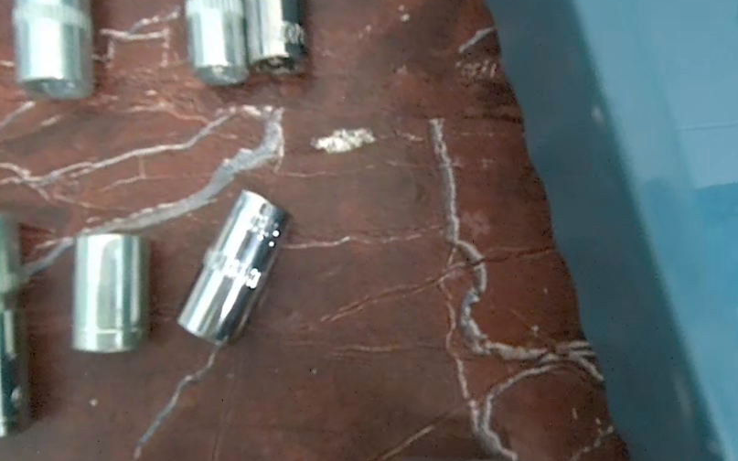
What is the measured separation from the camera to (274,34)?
0.113 m

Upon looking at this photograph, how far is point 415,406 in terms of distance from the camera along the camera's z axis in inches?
4.68

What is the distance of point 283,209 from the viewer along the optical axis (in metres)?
0.113

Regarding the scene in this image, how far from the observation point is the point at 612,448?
11.9 cm

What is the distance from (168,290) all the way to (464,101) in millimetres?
68

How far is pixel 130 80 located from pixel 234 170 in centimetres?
2.7

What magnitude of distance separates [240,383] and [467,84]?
71mm

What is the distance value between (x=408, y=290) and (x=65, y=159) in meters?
0.071

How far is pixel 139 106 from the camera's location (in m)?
0.122

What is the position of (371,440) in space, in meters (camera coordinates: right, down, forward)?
(0.001, 0.038, 0.118)

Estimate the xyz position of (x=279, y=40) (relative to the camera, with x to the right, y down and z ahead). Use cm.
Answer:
(-1.6, -3.2, 11.3)

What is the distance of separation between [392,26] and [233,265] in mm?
55

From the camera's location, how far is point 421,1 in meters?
0.125

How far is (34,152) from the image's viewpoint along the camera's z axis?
0.121 m

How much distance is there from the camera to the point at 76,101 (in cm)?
12.2

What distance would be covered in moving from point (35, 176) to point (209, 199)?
0.034 meters

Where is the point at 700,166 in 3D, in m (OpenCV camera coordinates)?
(0.066, -0.012, 0.121)

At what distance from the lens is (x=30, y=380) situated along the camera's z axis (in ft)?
0.385
